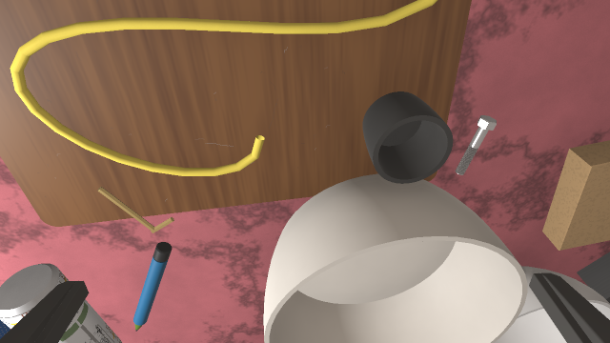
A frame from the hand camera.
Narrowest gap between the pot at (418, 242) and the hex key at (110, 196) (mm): 90
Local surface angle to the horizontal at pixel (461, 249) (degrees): 71
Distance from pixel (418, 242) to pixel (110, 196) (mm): 283
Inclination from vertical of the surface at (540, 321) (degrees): 35
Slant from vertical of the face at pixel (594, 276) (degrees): 0
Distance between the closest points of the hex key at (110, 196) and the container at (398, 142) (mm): 174
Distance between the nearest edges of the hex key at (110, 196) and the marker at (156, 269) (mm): 13
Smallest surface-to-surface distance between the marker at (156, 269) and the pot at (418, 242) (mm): 89
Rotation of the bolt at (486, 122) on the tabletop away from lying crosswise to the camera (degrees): 78
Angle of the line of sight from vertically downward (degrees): 38
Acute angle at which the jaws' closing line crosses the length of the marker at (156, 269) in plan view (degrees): 65
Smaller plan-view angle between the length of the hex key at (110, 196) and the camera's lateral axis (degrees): 58
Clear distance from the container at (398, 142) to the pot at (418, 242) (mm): 10
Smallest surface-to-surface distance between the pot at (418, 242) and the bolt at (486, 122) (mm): 18
